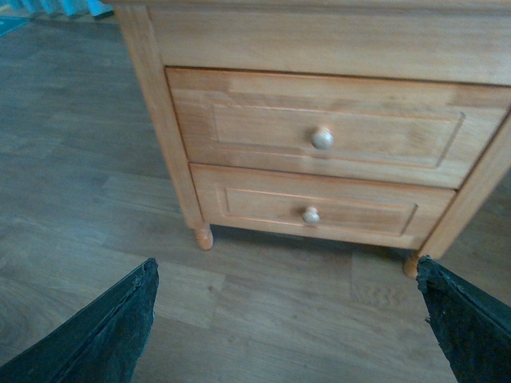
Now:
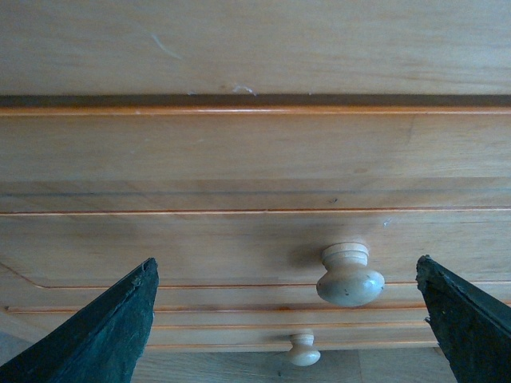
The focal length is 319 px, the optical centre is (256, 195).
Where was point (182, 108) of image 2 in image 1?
[280, 74]
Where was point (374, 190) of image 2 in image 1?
[324, 102]
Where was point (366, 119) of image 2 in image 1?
[318, 79]
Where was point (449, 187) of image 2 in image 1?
[344, 102]
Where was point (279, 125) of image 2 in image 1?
[299, 80]
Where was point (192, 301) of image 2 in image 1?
[264, 162]
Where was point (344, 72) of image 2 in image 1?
[312, 68]
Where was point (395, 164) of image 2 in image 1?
[327, 93]
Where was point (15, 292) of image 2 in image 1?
[202, 147]
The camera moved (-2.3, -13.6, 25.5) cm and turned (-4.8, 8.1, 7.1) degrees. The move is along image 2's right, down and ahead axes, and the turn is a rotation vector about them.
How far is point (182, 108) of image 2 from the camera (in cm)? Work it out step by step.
In image 1: (280, 74)
Lens distortion: small
Without the rotation = (280, 74) rotated by (4.8, -8.1, -7.1) degrees = (218, 43)
Disparity in y = 43 - 108 = -65 px
Pixels from centre = 43 - 195 = -152 px
Depth = (focal length * move down - pixels from centre * move ahead) / disparity = (319 * (-13.6) - (-152) * 25.5) / (-65) = (-4338.4 - (-3876)) / (-65) = -462.4 / (-65) = 7.1 cm
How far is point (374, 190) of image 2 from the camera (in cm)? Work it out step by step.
In image 1: (324, 102)
Lens distortion: small
Without the rotation = (324, 102) rotated by (4.8, -8.1, -7.1) degrees = (266, 69)
Disparity in y = 69 - 190 = -121 px
Pixels from centre = 69 - 195 = -126 px
Depth = (focal length * move down - pixels from centre * move ahead) / disparity = (319 * (-13.6) - (-126) * 25.5) / (-121) = (-4338.4 - (-3213)) / (-121) = -1125.4 / (-121) = 9.3 cm
